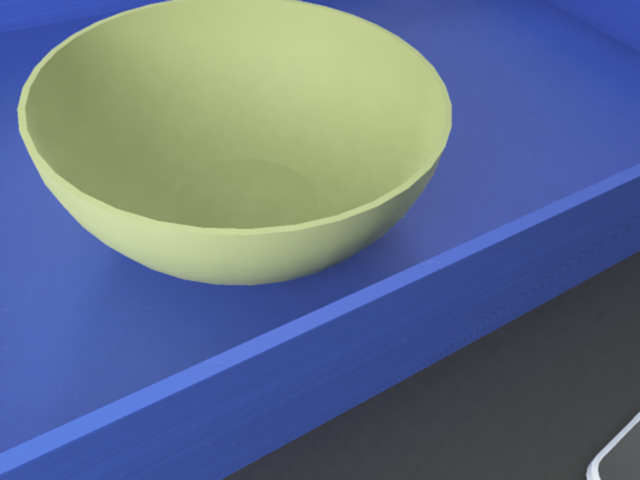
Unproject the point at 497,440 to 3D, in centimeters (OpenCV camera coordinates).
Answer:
(7.5, 8.5, 25.3)

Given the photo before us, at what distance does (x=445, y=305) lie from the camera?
0.242m

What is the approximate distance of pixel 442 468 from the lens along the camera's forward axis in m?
0.243

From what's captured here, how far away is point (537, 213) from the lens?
243 mm

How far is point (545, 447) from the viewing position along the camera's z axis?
0.252 metres

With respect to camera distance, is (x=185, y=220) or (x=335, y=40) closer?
(x=185, y=220)

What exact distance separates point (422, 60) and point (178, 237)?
0.168 meters

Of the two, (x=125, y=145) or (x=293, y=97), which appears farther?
(x=293, y=97)

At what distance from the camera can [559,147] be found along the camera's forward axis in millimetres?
400

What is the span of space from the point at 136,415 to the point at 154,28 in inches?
9.58

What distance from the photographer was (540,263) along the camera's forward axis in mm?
269

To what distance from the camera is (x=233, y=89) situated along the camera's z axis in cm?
37.1

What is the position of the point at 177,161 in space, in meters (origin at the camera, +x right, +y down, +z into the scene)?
(-0.084, -0.046, 0.352)

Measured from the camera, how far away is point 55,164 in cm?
27.7

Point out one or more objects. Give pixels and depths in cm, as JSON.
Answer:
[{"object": "bowl", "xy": [235, 135], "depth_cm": 37.0}]

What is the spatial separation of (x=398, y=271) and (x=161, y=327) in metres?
0.122

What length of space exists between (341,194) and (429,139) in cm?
6.5

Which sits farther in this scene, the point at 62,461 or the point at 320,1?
the point at 320,1
